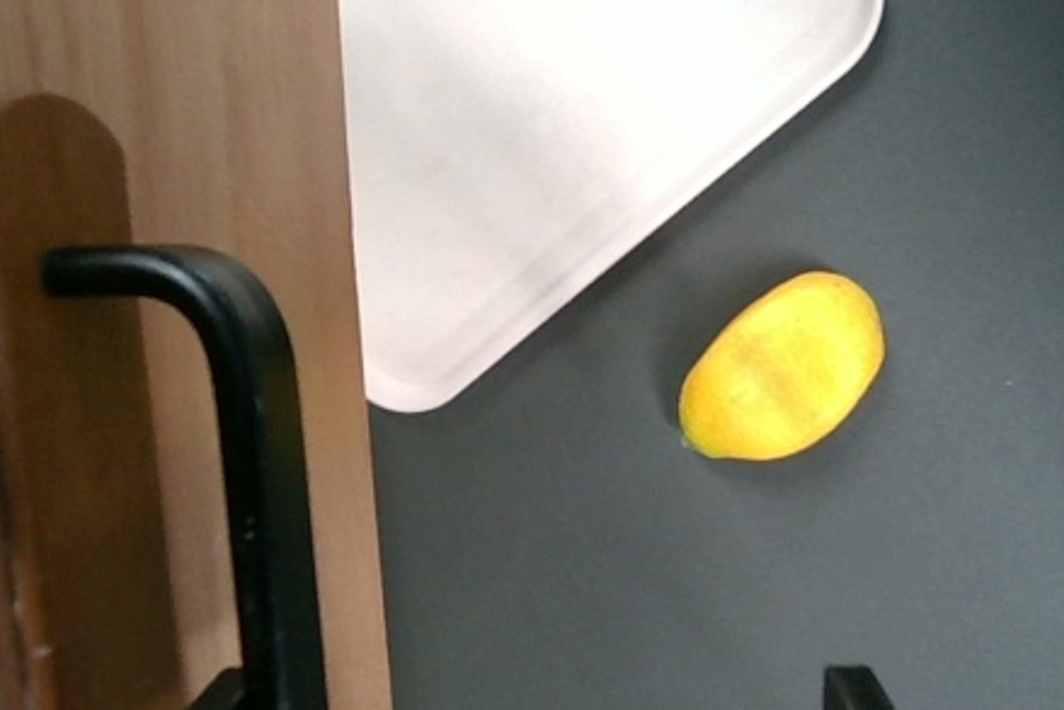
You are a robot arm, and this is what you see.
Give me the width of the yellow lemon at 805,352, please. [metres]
0.053
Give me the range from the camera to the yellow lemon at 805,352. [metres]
0.338
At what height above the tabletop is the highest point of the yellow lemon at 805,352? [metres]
0.040
